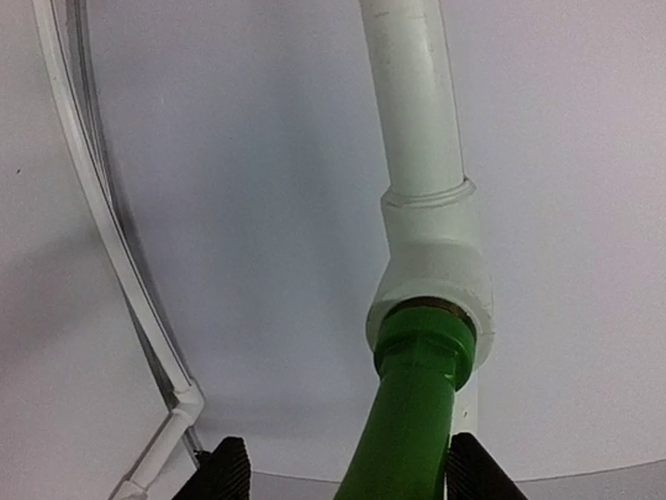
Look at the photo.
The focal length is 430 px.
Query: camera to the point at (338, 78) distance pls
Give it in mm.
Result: 384 mm.
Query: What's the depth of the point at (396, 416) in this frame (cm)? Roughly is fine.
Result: 8 cm.
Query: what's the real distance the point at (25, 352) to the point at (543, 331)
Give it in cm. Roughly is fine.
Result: 53 cm.
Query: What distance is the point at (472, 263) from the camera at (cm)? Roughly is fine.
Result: 13 cm.
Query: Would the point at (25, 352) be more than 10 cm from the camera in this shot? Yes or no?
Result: Yes.
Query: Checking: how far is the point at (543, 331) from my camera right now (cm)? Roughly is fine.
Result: 41 cm.
